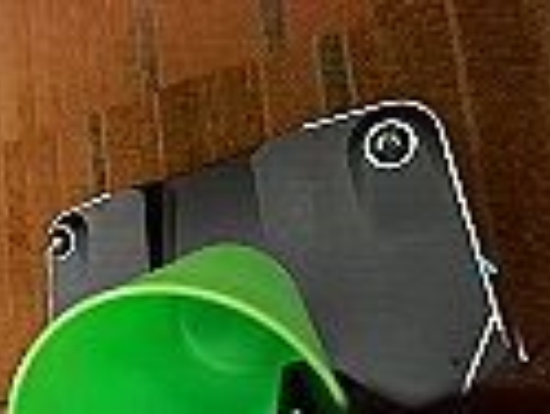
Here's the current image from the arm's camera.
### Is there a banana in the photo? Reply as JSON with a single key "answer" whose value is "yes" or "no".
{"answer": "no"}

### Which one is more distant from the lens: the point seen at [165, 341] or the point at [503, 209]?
The farther one is the point at [503, 209].

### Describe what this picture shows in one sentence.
A bright green cup-like container sits in front of a dark grey panel with white-outlined edges and round fittings at its corners, over a brown wooden surface.

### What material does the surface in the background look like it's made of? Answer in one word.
Wood

